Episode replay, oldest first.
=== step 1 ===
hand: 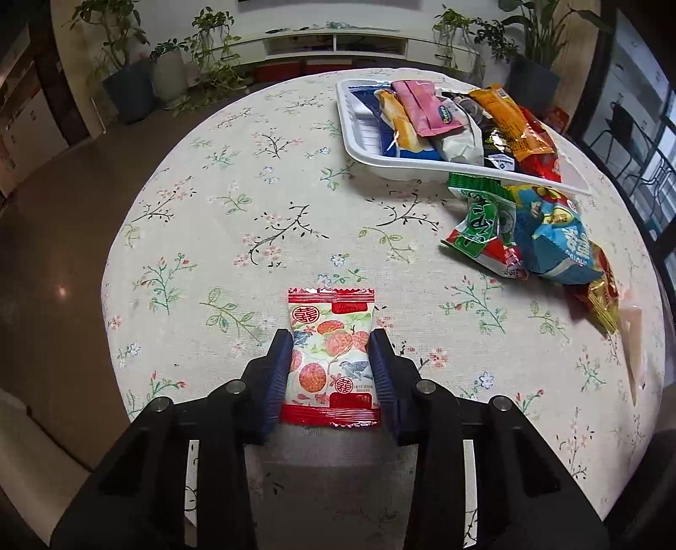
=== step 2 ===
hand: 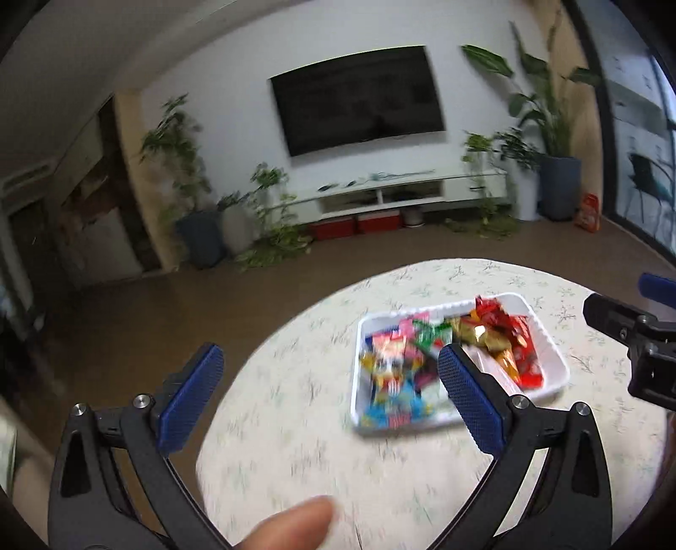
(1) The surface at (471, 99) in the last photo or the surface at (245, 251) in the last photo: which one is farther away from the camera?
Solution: the surface at (245, 251) in the last photo
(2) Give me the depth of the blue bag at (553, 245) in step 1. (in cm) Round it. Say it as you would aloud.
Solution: eleven centimetres
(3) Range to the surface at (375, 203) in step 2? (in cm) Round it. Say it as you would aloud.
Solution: one hundred ninety-nine centimetres
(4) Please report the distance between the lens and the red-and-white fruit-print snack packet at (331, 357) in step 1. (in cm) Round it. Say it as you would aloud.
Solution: twelve centimetres
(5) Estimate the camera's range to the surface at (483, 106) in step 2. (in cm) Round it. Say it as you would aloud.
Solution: one hundred fifty-seven centimetres
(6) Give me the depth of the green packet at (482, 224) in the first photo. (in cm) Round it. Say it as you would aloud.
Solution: fourteen centimetres
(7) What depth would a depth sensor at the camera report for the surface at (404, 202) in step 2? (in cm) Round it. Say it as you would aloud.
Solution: one hundred ninety-one centimetres
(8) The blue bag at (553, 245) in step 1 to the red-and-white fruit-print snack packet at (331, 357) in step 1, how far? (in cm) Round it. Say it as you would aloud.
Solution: fourteen centimetres
